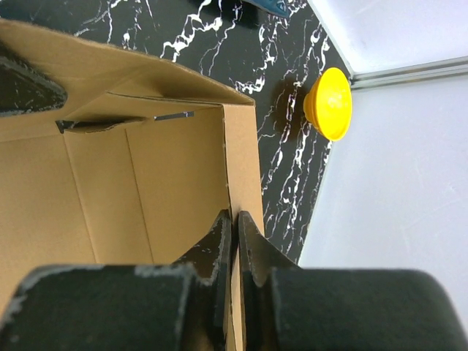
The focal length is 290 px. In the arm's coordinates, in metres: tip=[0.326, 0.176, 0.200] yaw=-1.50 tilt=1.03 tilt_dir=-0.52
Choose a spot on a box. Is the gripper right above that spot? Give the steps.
Box: pixel (129, 191)
Spot straight below the gripper: (106, 188)
Error right in the image ≈ 0.023 m
Error up in the image ≈ -0.005 m
Image right, in the arm's axes = (cos(yaw), sin(yaw)) = (cos(-1.50), sin(-1.50)) = (0.071, -0.997)
Image up, in the arm's axes = (-sin(yaw), cos(yaw)) = (0.997, 0.071)
Move = error right * image right + error up * image up = 0.023 * (0.071, -0.997) + (-0.005) * (0.997, 0.071) = (-0.003, -0.023) m
Target = tip + move = (0.326, 0.176) + (-0.003, -0.023) = (0.323, 0.153) m
Length of the move = sqrt((-0.003)^2 + (-0.023)^2) = 0.023 m
Lined up (within 0.02 m)? 0.023 >= 0.02, so no
